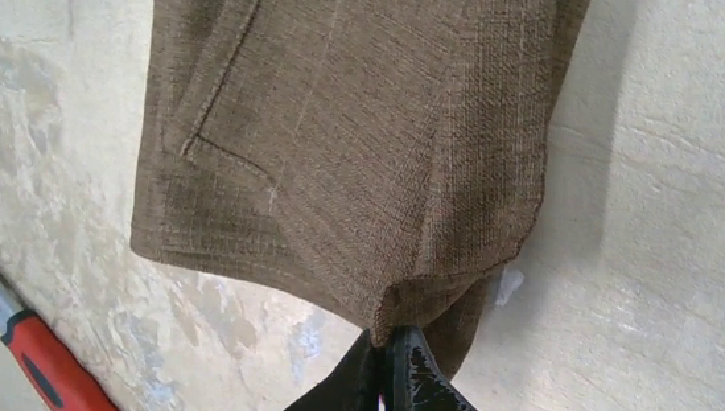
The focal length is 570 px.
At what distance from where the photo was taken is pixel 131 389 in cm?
32.1

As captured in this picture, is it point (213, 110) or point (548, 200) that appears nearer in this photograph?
point (548, 200)

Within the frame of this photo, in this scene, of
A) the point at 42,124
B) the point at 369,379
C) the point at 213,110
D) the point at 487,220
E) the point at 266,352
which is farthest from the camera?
the point at 42,124

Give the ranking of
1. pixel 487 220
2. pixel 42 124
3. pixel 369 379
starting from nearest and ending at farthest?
pixel 369 379 → pixel 487 220 → pixel 42 124

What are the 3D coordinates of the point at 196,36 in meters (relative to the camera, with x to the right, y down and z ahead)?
(-0.057, -0.058, 0.209)

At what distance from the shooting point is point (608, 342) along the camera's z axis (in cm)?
17.4

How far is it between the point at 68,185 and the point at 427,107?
0.212m

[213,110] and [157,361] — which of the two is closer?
[213,110]

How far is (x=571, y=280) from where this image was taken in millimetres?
176

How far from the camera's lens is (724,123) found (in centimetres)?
14.4

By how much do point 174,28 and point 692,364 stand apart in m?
0.204

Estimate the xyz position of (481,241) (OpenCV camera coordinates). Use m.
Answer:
(0.036, 0.011, 0.167)

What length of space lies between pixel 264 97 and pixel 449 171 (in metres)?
0.077

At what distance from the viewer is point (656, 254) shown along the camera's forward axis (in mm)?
161

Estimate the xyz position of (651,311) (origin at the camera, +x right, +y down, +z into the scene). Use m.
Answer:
(0.090, 0.033, 0.165)

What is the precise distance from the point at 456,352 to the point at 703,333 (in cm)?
7.7

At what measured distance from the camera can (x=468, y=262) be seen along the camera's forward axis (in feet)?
0.547

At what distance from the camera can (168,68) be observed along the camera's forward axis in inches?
8.36

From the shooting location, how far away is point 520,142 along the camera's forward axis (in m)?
0.161

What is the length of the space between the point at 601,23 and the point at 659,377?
110mm

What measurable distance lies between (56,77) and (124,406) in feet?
0.587

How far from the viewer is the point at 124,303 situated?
0.304 meters

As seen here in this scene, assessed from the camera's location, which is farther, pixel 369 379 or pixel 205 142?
pixel 205 142
